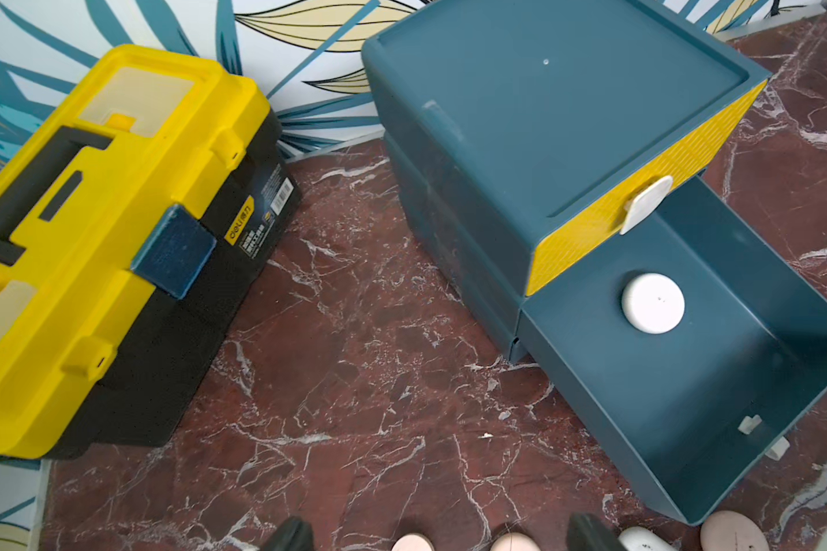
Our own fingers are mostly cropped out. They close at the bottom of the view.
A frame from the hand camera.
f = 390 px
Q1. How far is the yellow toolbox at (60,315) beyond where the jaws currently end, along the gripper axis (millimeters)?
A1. Something like 191 mm.

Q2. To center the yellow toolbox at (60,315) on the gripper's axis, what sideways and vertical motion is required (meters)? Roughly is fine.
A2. It's 0.28 m to the left and 0.04 m down.

